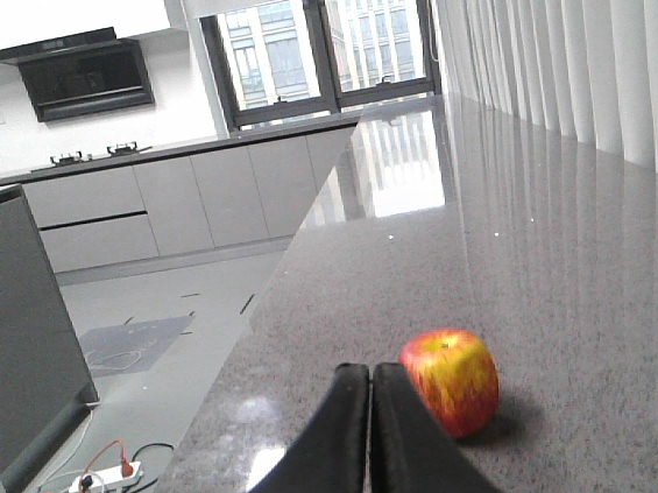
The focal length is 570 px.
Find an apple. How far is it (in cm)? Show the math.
Position in the image: (451, 380)
Edge pixels: (429, 331), (486, 424)
Span in the image = √((486 - 429)² + (424 - 331)²) = 109 px
True span ≈ 7.9 cm
Depth = focal length × true span / span in the image = 570 × 7.9 / 109 = 41.3 cm
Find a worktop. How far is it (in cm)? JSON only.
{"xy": [605, 349], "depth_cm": 49.7}
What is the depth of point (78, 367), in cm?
234.4
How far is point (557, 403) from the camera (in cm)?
43.6
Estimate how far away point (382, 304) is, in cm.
68.1
